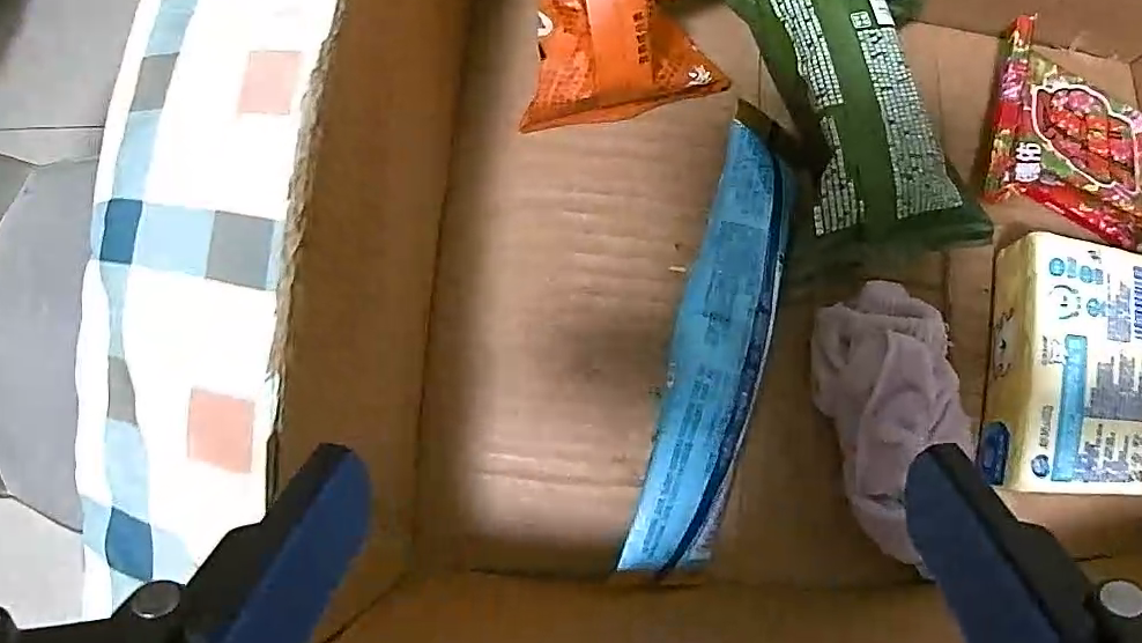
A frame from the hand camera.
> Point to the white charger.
can't see any white charger
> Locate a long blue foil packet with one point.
(722, 342)
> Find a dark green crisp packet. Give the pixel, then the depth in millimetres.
(867, 123), 232 mm
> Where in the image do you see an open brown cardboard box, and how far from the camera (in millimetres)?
(353, 180), 187 mm
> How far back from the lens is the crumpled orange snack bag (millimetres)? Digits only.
222
